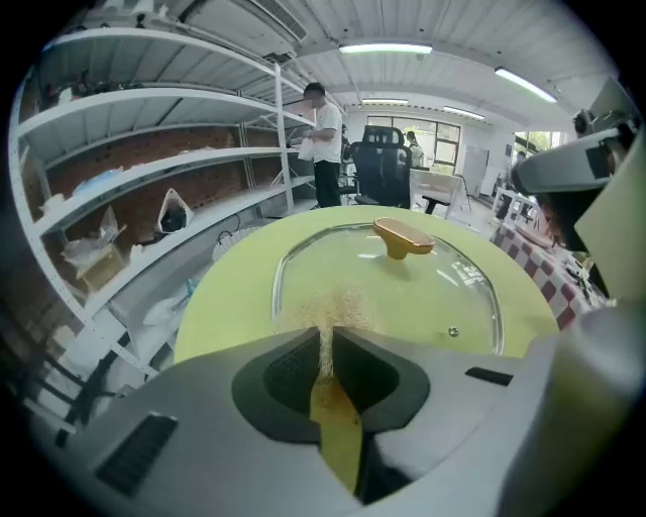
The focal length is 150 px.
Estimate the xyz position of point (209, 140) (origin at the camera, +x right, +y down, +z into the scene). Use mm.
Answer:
(-1224, -1211, 1182)

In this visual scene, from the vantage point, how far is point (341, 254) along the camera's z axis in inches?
9.55

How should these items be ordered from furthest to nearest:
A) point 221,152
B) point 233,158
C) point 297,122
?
point 297,122 > point 233,158 > point 221,152

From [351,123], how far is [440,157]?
134.59 inches

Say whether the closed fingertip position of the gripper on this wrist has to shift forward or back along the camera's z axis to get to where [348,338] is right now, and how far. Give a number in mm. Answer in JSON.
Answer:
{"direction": "back", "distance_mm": 25}

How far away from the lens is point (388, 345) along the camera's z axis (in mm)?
71

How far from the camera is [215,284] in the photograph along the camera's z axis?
197 mm

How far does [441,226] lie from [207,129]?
2.122m

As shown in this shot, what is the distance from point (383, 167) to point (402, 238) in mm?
1183

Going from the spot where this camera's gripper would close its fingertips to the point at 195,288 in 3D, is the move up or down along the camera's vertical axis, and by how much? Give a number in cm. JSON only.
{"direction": "down", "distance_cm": 16.3}

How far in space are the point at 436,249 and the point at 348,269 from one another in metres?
0.170

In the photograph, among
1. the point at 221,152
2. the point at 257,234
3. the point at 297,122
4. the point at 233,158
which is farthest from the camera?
the point at 297,122

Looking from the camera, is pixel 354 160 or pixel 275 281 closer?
pixel 275 281

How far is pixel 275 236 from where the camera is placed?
307 millimetres

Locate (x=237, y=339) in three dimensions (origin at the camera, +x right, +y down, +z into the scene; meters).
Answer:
(-0.088, 0.088, 0.132)

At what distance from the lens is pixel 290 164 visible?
2.540 m

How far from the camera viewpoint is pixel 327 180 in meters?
1.549

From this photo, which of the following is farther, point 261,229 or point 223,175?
point 223,175

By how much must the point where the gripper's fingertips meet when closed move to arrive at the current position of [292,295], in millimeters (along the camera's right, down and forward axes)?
(-46, -3, 67)

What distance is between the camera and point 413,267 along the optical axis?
0.208 m

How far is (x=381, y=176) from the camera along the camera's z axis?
1.077 m

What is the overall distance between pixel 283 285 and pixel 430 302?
0.182 meters

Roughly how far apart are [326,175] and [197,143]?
1406mm

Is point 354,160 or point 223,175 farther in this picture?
point 223,175

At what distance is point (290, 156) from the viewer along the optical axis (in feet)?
8.060

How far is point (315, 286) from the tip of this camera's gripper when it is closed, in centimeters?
8.2

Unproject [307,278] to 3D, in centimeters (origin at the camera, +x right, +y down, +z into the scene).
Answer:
(-2.2, 3.3, 20.1)
